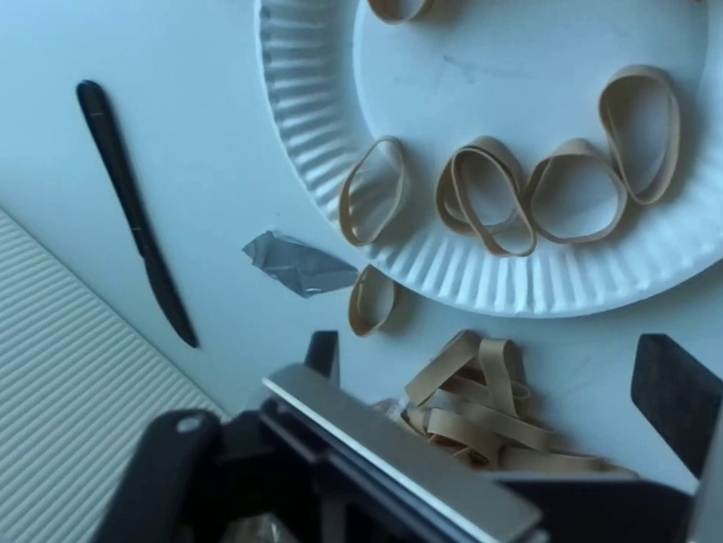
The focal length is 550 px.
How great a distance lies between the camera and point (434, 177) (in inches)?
10.37

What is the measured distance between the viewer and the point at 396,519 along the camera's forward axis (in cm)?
8.0

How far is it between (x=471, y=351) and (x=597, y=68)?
5.94 inches

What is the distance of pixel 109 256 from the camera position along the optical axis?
0.403 metres

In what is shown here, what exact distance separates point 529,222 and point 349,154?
9.4cm

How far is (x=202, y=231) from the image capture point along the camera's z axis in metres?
0.350

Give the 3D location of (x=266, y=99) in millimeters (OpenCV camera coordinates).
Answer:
(-44, -81, 262)

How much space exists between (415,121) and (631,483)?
194mm

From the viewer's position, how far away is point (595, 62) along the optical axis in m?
0.211

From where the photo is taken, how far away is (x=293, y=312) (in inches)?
13.88

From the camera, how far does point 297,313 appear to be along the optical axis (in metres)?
0.351

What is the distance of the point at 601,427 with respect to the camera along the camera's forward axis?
0.969ft

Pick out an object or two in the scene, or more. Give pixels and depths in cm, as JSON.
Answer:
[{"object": "white paper plate", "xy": [518, 290], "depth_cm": 26.8}, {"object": "grey scrap", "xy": [300, 263], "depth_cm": 33.0}]

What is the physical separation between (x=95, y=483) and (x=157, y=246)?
154mm

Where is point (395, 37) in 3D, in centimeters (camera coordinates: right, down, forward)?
(1.5, -10.1, 24.0)

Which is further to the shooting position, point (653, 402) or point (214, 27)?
point (214, 27)

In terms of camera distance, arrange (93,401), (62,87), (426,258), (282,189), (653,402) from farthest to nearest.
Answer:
1. (93,401)
2. (62,87)
3. (282,189)
4. (426,258)
5. (653,402)

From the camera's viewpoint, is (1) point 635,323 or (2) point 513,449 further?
(2) point 513,449
